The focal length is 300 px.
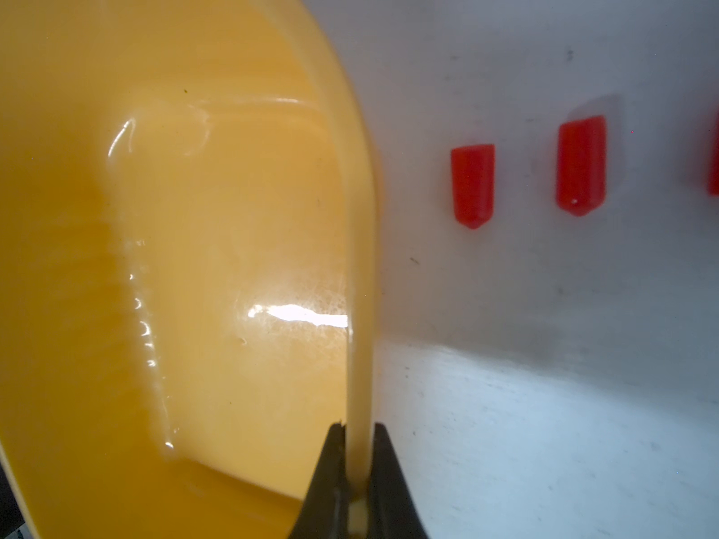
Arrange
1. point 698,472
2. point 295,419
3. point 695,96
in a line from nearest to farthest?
point 695,96, point 698,472, point 295,419

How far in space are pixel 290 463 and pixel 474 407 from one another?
106 millimetres

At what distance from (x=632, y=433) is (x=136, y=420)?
0.792 ft

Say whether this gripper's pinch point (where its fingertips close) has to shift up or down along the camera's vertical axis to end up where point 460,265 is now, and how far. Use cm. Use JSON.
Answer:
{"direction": "up", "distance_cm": 5.2}

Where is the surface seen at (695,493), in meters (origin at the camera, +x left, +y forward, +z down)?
(-0.112, 0.106, 0.070)

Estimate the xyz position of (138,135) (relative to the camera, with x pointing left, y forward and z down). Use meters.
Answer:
(0.103, 0.135, -0.058)

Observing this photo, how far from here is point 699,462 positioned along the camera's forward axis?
0.337 feet

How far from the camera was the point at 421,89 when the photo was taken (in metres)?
0.10

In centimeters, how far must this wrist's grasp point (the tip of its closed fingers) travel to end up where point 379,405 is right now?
4.7

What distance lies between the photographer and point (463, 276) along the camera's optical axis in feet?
0.37

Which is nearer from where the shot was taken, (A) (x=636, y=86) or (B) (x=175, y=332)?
(A) (x=636, y=86)

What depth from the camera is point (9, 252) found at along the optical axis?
0.13 m

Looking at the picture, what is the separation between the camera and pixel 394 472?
7.3cm

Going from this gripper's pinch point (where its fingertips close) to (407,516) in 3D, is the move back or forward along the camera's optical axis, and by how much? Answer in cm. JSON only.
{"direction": "back", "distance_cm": 3.3}

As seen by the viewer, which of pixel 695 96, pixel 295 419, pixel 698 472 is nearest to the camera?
pixel 695 96

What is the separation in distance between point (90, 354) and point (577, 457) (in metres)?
0.23

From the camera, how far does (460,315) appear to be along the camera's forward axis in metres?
0.12

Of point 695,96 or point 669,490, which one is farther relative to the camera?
point 669,490

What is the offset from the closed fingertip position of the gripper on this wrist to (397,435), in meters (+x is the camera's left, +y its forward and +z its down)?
(-0.021, 0.047, 0.022)

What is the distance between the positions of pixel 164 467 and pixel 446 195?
224 mm

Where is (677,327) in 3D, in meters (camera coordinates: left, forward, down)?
(-0.095, 0.095, 0.016)

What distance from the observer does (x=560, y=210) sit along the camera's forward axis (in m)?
0.10

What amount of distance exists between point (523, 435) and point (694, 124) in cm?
10.5

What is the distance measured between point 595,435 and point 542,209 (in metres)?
0.08

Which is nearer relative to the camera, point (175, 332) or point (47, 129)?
point (47, 129)

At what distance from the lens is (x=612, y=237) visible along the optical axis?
94 mm

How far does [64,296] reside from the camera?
5.64 inches
